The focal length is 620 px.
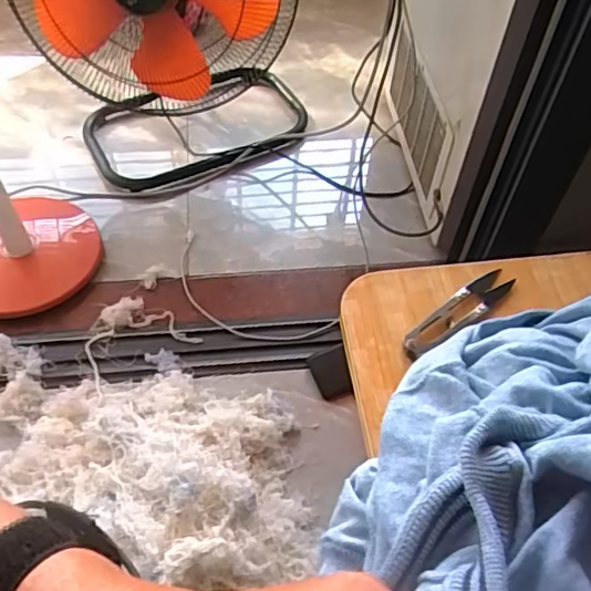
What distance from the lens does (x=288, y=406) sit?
35.53 inches

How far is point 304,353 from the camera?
96.7 centimetres

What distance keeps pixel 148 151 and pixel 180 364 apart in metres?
0.51

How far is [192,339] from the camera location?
0.98m

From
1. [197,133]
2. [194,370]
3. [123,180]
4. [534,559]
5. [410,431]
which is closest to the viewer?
[534,559]

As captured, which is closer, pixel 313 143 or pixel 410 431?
pixel 410 431

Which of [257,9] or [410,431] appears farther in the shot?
[257,9]

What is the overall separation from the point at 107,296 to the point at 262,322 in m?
0.27

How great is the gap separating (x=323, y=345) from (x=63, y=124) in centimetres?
75.1

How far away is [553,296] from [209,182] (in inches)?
34.42

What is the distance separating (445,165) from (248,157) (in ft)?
1.32

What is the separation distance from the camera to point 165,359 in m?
0.95

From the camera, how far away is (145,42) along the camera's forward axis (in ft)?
3.60

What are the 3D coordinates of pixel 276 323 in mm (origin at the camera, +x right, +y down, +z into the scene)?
(-31, 46, 1003)

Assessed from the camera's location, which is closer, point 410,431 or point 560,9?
point 410,431

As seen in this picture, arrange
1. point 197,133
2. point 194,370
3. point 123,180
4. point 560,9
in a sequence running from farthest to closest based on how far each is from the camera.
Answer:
point 197,133 > point 123,180 > point 194,370 > point 560,9

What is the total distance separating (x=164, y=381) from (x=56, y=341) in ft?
0.66

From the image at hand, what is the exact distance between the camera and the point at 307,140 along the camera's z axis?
47.19 inches

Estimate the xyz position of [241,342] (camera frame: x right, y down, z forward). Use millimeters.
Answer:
(-85, 75, 983)

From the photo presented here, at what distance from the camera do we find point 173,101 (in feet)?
3.63

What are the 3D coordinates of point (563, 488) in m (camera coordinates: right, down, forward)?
(0.106, 0.076, 0.243)

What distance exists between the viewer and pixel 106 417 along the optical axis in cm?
83.5

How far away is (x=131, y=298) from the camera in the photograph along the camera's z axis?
39.83 inches
